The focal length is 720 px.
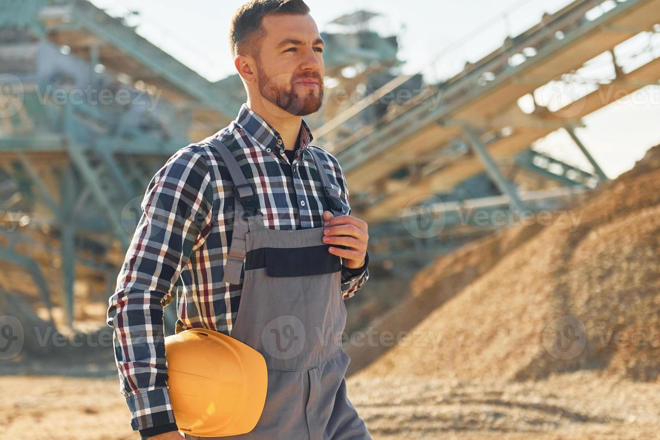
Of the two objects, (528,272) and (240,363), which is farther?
(528,272)

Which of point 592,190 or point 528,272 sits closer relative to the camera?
point 528,272

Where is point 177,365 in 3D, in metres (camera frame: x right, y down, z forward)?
(-0.47, 0.45, 2.22)

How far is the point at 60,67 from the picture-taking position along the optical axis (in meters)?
18.2

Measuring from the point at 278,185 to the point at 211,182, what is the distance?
26cm

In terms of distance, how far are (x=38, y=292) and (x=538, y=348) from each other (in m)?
13.1

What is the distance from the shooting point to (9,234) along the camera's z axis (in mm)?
16985

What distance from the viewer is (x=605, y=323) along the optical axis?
28.3 feet

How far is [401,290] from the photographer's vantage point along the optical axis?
17169 millimetres

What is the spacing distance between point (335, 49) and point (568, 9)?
11.4 meters

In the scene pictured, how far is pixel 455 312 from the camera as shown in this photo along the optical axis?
10.9 metres

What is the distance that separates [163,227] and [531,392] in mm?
6443

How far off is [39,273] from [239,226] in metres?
16.4

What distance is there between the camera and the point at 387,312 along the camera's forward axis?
1435cm

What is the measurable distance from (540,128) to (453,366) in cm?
742

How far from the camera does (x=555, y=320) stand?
9.06 m

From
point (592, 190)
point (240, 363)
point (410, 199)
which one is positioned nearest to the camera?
point (240, 363)

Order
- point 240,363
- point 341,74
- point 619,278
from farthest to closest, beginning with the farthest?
point 341,74 > point 619,278 > point 240,363

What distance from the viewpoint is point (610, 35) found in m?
12.9

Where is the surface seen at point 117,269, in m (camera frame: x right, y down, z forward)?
(-5.50, 1.28, 18.51)

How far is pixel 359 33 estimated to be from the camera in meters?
24.6

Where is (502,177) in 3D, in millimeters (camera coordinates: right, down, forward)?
(3508, -856, 14741)
